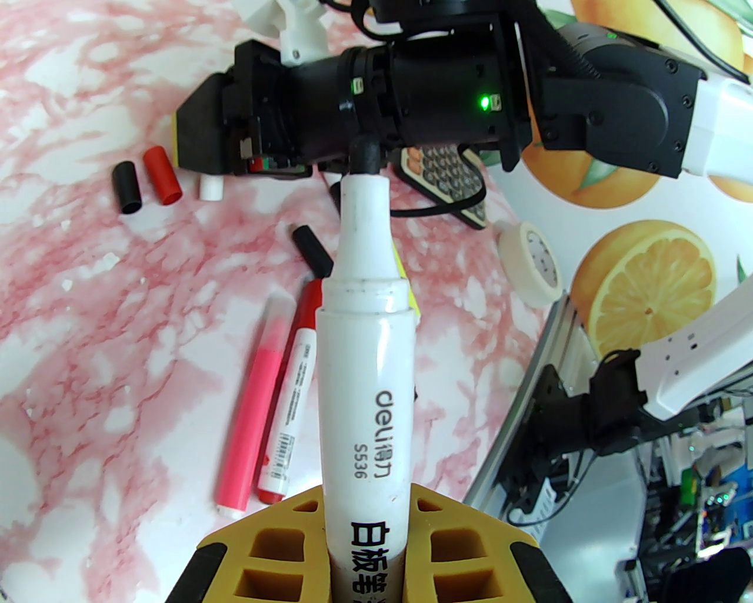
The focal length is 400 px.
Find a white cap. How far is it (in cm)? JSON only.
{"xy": [210, 188], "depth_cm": 23.0}
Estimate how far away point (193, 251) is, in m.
0.222
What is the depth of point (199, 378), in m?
0.198
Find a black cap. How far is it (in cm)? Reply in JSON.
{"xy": [127, 187], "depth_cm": 19.0}
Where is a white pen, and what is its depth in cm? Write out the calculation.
Position in the image: (365, 365)
Edge pixels: (318, 373), (413, 373)
Span in pixels = 413 - 318 = 95 px
Actual span ≈ 1.4 cm
Distance from the camera = focal length · actual span / span in pixels = 400 · 1.4 / 95 = 5.9 cm
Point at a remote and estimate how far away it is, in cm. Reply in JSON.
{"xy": [447, 176], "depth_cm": 42.8}
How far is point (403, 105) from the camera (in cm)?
15.5
